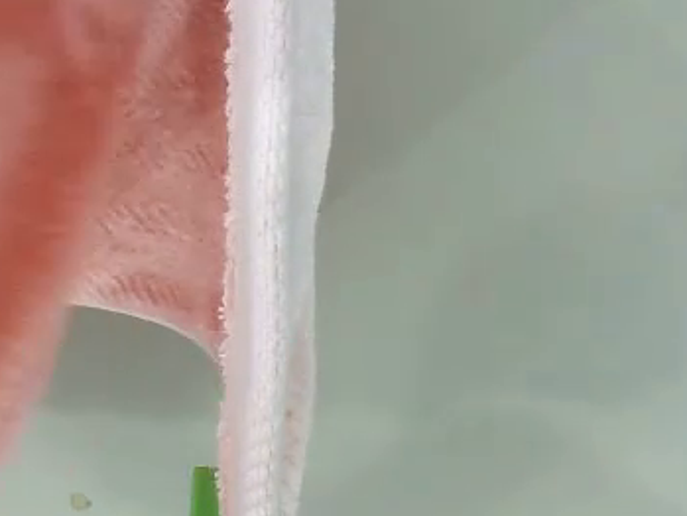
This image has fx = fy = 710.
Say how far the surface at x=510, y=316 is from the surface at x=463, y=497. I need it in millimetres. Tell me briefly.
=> The distance is about 138 mm.
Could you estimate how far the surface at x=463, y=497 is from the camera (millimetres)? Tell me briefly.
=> About 496 mm from the camera.
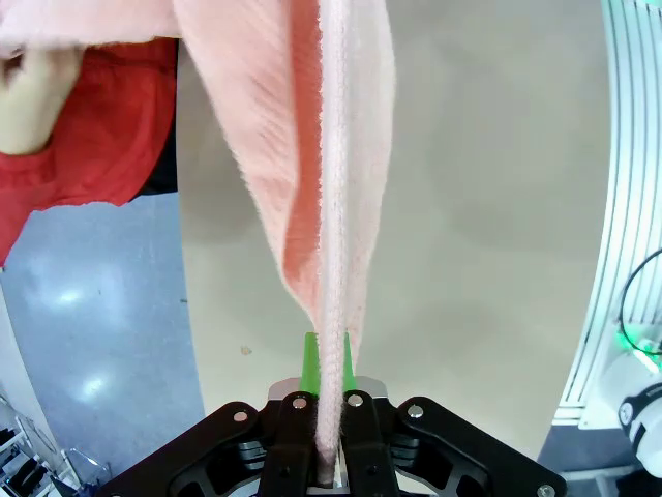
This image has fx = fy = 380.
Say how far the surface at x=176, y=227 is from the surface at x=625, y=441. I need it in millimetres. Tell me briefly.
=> The distance is about 2611 mm.
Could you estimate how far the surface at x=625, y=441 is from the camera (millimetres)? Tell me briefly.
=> About 1425 mm from the camera.
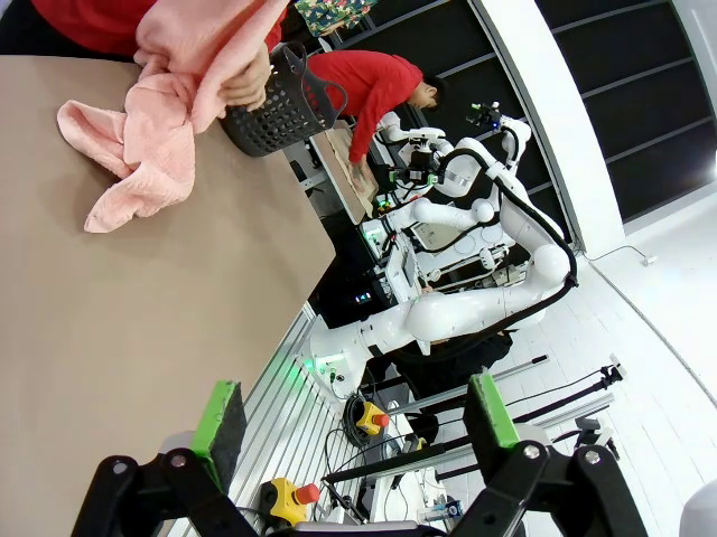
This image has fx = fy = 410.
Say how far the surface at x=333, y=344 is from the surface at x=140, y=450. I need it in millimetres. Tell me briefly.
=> The distance is about 739 mm.
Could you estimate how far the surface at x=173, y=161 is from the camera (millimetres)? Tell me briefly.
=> About 546 mm from the camera.
